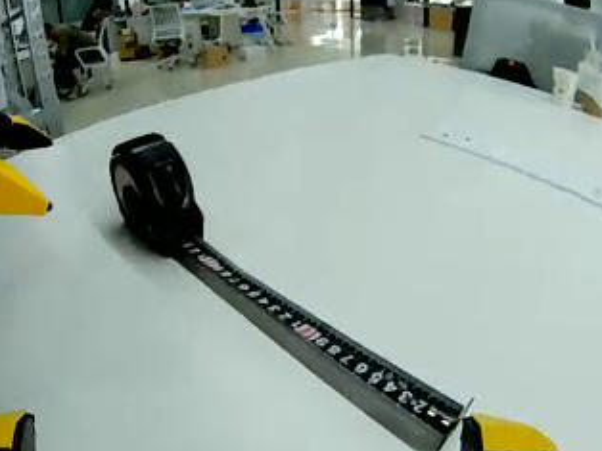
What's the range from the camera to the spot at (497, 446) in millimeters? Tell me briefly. Estimated at 87 mm.
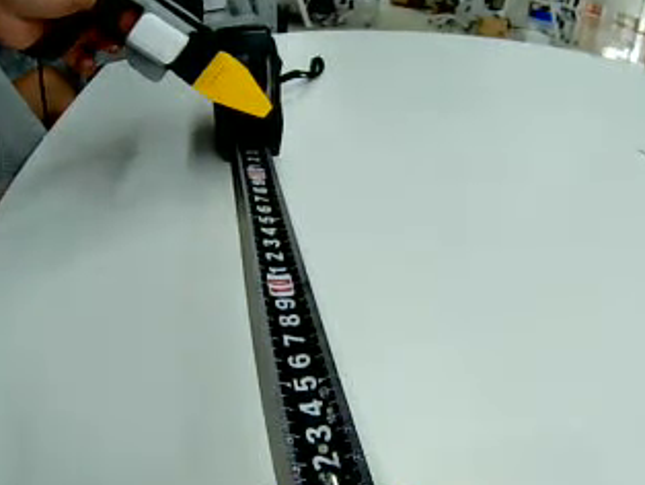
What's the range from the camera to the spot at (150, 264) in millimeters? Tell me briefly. Estimated at 204 mm.
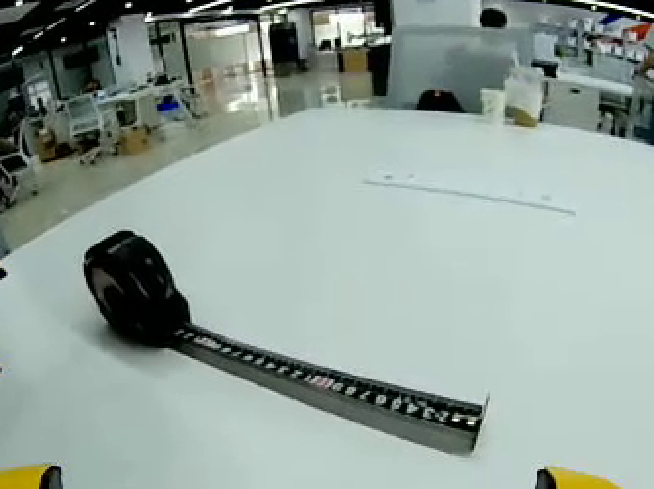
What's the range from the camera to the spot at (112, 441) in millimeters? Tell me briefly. Estimated at 220 mm.
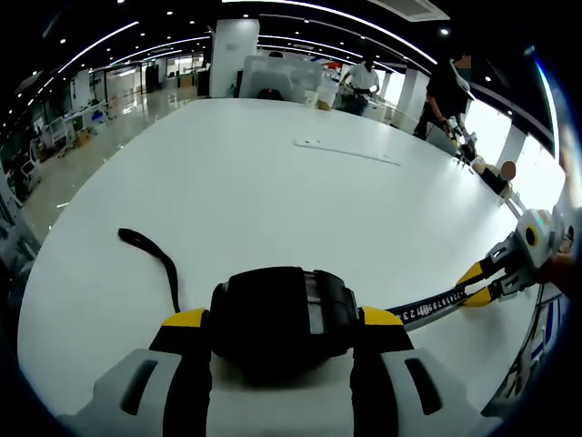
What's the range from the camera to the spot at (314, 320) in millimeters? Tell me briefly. Estimated at 72 mm.
